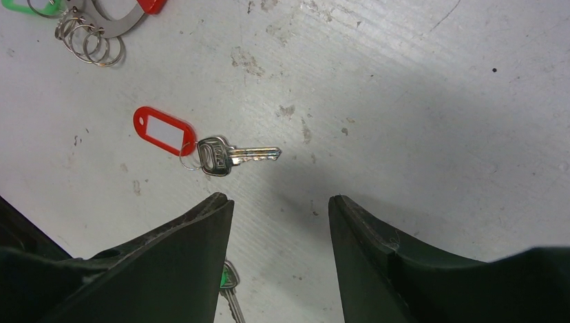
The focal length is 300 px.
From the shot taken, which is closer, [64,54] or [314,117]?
[314,117]

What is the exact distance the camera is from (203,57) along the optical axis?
172 mm

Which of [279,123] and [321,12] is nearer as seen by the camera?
[321,12]

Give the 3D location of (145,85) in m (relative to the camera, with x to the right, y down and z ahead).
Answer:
(-0.089, -0.048, 0.190)

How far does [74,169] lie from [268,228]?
166 millimetres

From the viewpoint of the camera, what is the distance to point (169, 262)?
71mm

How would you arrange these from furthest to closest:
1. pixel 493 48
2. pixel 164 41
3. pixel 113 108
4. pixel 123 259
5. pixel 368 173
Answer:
pixel 113 108 → pixel 164 41 → pixel 368 173 → pixel 493 48 → pixel 123 259

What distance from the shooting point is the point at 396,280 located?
2.45 inches

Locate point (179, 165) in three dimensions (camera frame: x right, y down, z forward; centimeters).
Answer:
(-6.9, 0.3, 19.7)

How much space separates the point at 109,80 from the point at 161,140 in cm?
5.6

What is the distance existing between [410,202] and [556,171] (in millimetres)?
61

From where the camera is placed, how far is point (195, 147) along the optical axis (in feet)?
0.617

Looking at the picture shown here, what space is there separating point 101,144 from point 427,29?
219 millimetres

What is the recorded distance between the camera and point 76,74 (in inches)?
8.18

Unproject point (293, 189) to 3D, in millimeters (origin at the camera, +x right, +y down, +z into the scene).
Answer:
(5, 16, 173)

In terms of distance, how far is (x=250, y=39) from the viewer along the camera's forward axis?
0.525 feet

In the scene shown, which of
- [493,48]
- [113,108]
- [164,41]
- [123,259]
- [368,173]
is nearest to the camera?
[123,259]

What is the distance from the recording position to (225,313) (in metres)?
0.215

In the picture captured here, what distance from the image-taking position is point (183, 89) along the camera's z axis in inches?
7.14

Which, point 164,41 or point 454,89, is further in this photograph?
point 164,41

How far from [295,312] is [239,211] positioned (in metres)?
0.076

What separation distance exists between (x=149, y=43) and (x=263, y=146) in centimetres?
9.5

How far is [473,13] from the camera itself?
0.125m
